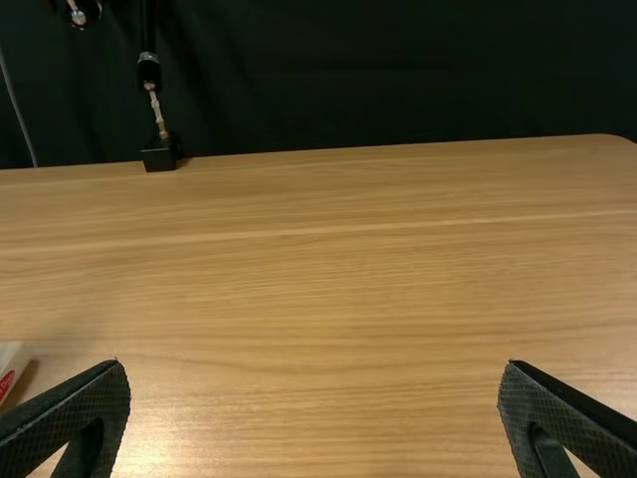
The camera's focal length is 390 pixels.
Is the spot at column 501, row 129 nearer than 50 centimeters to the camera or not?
No

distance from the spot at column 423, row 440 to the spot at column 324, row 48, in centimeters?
59.8 centimeters

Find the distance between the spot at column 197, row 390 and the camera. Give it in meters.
0.263 meters

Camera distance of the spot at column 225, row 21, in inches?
24.5 inches

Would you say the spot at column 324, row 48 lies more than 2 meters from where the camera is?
No

